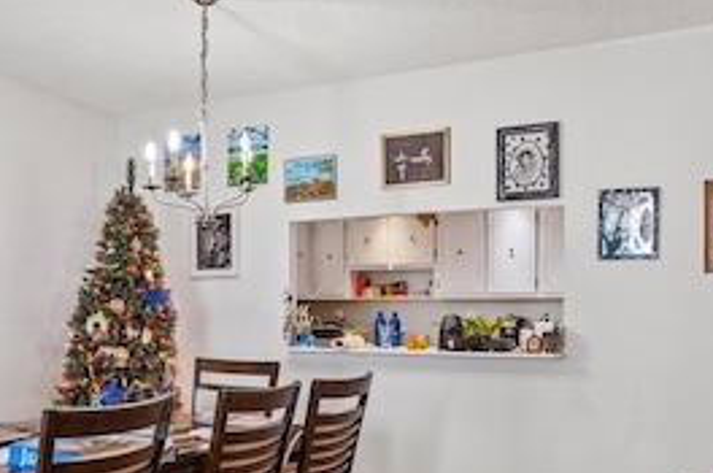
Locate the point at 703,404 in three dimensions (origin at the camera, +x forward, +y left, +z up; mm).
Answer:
(3994, -1570, -784)

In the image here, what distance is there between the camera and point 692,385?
402 centimetres

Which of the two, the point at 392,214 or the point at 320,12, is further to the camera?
the point at 392,214

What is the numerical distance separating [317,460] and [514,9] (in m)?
2.17

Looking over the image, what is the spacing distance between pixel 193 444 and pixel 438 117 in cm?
252

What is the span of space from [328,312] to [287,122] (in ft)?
4.14

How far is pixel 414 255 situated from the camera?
517 centimetres

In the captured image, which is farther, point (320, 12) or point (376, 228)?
point (376, 228)

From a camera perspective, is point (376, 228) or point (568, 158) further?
point (376, 228)

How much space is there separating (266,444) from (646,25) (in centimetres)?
274

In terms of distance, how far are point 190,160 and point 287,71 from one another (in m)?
1.46

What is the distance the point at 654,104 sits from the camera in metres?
4.22

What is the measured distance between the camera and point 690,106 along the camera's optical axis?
4145 mm

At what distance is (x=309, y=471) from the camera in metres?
2.89

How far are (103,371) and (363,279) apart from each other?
175 cm

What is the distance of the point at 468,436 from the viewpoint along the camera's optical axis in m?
4.42

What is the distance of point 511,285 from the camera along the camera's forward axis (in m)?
4.97

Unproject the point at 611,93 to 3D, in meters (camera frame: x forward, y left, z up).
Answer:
(4.30, -1.21, 0.68)

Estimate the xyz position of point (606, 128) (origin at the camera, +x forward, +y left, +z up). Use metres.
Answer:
(4.30, -1.19, 0.51)

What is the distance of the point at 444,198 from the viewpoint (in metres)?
4.57

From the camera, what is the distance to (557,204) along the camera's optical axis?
437 cm
